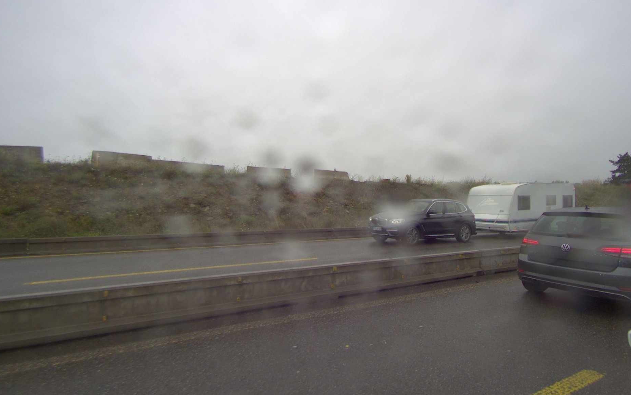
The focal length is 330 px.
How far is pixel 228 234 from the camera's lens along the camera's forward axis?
11.9 meters

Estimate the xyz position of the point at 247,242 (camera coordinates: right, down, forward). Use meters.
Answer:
(-2.41, 1.55, 11.97)

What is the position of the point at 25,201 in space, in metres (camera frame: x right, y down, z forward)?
(-11.96, 0.15, 13.99)

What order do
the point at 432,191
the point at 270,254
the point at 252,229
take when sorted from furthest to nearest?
the point at 432,191 > the point at 252,229 > the point at 270,254

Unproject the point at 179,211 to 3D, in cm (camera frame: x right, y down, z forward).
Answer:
(-683, 67, 1694)

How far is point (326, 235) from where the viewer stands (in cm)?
1375

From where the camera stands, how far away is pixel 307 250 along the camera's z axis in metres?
9.81

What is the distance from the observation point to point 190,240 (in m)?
11.2

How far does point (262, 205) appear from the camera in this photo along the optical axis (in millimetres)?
19658

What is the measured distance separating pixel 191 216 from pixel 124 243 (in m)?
6.58

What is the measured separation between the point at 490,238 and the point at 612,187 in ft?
216

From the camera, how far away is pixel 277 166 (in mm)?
26859

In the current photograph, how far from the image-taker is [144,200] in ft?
53.8

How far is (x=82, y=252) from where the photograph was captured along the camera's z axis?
9320 mm

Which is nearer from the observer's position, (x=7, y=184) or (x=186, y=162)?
(x=7, y=184)

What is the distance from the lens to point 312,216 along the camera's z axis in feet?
64.9

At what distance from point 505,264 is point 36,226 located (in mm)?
14127

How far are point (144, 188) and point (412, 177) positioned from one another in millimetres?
23372

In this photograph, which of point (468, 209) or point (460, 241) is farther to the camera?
point (468, 209)

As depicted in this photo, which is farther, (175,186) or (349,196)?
(349,196)

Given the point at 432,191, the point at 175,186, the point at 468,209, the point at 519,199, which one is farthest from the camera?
the point at 432,191

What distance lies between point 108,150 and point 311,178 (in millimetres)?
13937

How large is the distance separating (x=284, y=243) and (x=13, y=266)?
23.6 feet
